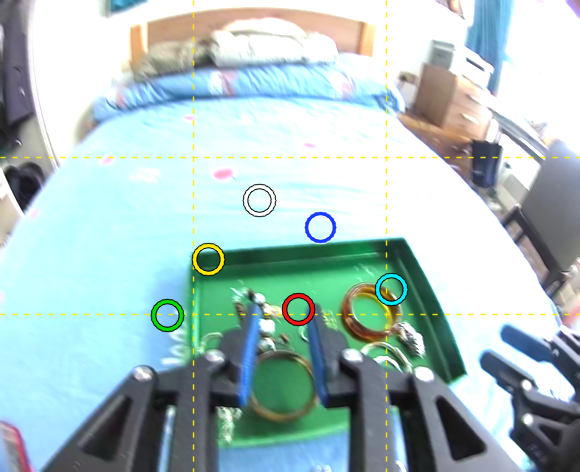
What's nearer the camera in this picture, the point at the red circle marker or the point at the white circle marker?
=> The point at the red circle marker
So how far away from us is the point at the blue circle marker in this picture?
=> About 14.8 inches
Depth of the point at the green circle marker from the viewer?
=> About 9.6 inches
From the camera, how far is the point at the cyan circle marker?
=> About 11.9 inches
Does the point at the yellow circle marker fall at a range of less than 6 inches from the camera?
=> No
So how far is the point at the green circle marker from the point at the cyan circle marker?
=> About 11.4 inches
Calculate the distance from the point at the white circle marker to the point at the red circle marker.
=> About 8.3 inches
